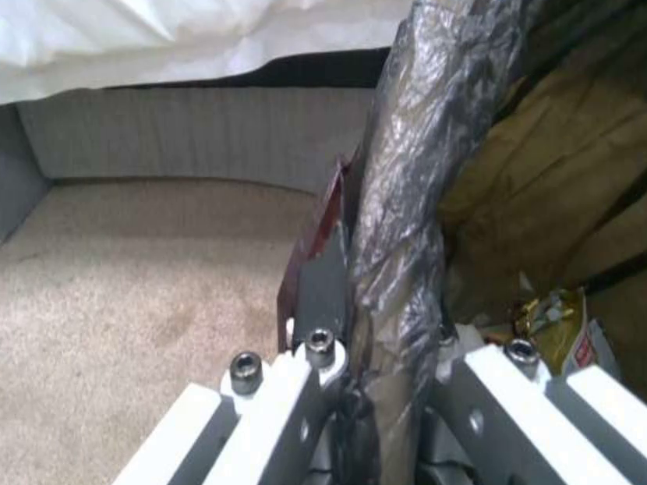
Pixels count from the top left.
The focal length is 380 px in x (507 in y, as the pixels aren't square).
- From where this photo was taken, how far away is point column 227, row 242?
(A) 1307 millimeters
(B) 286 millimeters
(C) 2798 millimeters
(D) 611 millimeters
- (D)
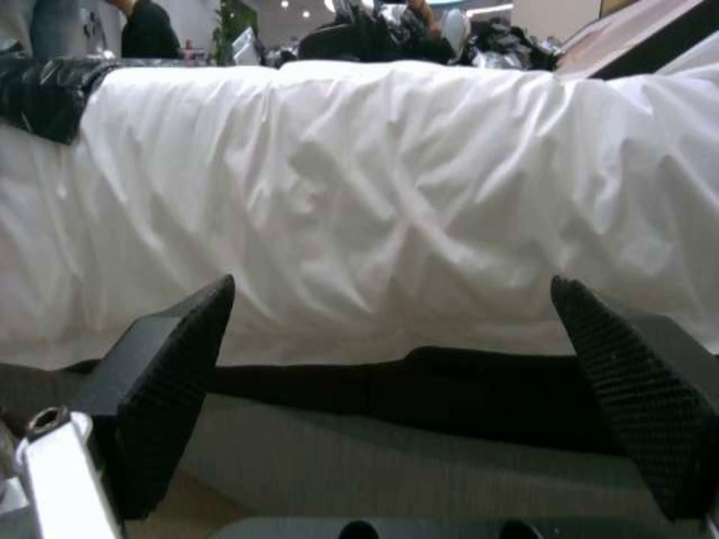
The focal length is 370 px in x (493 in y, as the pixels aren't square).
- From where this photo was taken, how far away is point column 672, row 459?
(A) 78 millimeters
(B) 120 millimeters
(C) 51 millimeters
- (A)
